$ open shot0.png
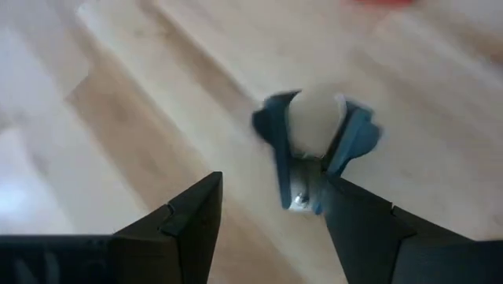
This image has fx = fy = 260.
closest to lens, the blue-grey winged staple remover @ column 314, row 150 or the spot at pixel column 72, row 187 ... blue-grey winged staple remover @ column 314, row 150
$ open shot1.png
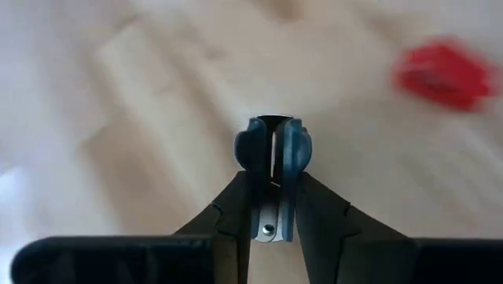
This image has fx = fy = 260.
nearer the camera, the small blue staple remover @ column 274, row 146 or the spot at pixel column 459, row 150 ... small blue staple remover @ column 274, row 146
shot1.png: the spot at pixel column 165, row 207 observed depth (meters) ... 0.14
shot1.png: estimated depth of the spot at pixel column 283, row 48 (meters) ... 0.15
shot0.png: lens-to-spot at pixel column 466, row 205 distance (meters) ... 0.11
